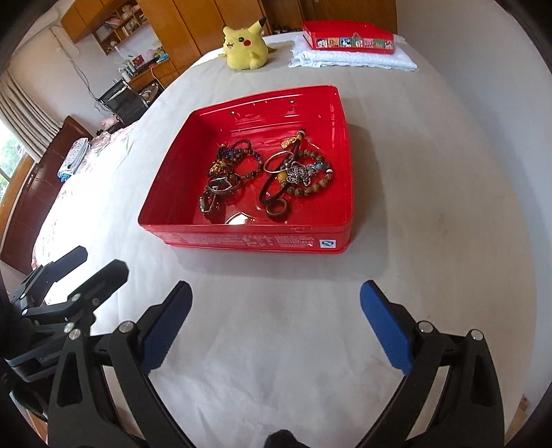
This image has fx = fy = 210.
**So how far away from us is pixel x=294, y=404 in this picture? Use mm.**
about 157 mm

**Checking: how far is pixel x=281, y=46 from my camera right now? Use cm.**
about 57.1 cm

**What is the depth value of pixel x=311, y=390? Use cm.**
about 16.1 cm

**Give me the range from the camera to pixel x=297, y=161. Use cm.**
about 28.2 cm

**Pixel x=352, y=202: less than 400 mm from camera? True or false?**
true

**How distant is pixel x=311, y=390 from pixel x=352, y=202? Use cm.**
about 18.7 cm

